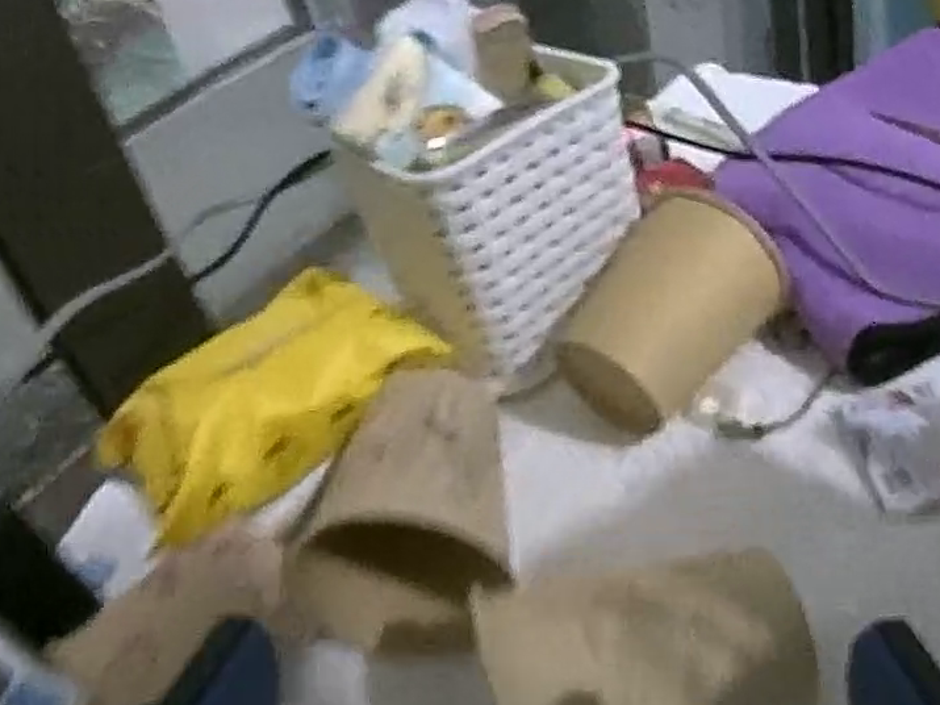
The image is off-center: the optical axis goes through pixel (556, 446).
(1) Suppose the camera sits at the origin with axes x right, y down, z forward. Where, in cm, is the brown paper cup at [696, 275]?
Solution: (4.9, -5.5, 28.8)
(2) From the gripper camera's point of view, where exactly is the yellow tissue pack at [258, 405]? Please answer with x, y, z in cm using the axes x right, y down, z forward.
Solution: (-10.5, -0.8, 26.6)
